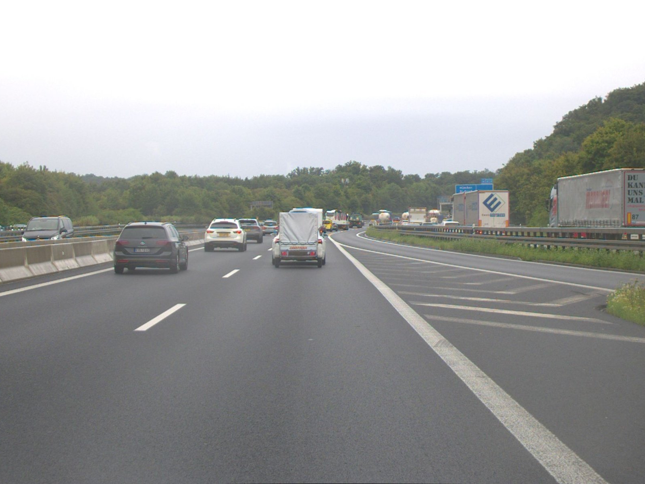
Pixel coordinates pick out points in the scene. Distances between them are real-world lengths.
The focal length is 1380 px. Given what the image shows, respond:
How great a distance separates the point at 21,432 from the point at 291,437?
1.94 meters

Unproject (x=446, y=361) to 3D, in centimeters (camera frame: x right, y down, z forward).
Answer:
(133, 128, 1480)

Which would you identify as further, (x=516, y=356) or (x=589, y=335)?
(x=589, y=335)

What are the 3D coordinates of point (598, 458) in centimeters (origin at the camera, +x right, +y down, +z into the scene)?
(181, 141, 906)

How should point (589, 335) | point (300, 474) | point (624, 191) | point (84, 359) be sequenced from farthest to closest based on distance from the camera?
point (624, 191), point (589, 335), point (84, 359), point (300, 474)

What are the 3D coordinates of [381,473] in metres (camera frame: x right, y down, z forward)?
(0.35, 1.39, 8.35)

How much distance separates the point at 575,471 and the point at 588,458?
0.54 meters

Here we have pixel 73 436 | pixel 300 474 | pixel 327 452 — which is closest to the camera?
pixel 300 474

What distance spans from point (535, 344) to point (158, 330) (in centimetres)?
521

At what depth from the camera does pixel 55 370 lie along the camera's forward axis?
13.8 m

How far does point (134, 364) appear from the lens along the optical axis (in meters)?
14.5

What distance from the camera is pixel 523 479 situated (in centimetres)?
815

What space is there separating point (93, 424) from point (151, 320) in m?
10.2

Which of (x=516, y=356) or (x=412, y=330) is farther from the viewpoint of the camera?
(x=412, y=330)

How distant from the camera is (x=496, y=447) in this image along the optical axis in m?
9.25

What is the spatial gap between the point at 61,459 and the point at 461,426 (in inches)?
120

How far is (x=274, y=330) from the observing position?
19.1m

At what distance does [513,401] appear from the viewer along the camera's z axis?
38.4ft

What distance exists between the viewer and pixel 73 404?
1139 centimetres

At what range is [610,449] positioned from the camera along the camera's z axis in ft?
30.3

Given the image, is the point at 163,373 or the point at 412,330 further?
the point at 412,330

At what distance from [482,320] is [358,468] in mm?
12617

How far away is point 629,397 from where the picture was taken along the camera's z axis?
11912 mm
